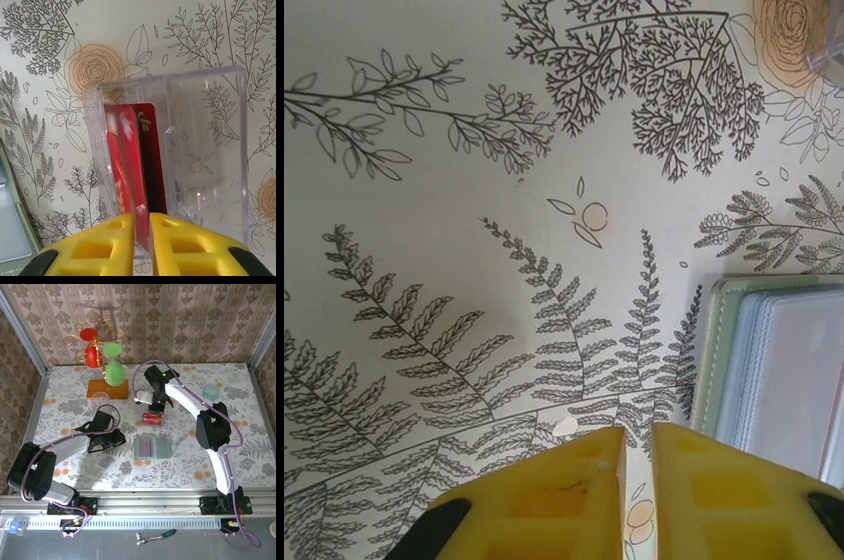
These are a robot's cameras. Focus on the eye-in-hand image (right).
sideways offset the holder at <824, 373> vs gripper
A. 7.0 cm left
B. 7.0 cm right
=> B
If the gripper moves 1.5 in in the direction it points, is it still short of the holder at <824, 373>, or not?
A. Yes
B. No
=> A
